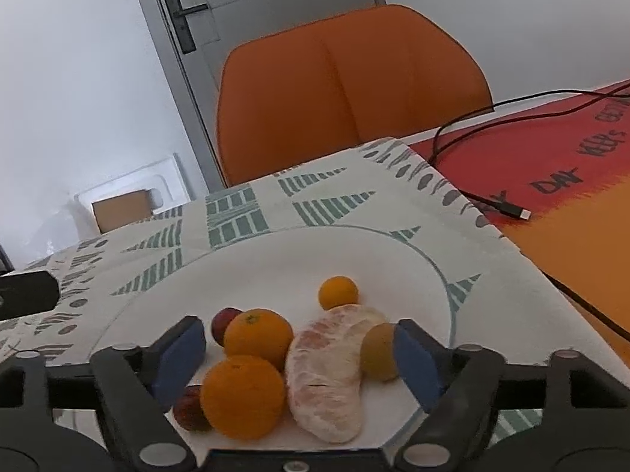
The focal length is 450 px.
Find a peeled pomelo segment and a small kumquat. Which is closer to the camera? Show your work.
Peeled pomelo segment: pixel (329, 381), depth ≈ 20.2 cm
Small kumquat: pixel (338, 292), depth ≈ 25.6 cm
Compare the depths: 20.2 < 25.6
Closer to the camera: peeled pomelo segment
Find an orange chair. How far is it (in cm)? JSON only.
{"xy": [353, 86], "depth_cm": 77.0}
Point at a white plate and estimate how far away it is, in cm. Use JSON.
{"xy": [404, 266], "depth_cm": 24.1}
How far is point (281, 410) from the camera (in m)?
0.195
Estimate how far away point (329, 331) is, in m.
0.229
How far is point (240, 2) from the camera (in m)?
1.506
